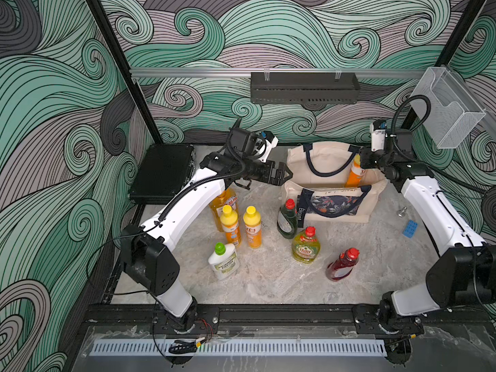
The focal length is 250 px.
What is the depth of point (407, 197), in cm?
57.1
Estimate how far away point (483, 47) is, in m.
0.779
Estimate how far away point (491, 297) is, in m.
0.437
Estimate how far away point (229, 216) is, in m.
0.745
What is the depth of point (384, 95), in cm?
107.3
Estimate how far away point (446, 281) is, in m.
0.437
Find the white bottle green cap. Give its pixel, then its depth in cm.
(224, 262), 74.7 cm
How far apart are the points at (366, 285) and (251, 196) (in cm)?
52.7
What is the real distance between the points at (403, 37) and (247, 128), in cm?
72.3
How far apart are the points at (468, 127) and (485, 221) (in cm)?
30.0
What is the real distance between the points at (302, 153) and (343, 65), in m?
0.387
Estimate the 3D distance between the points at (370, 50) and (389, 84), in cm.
18.6
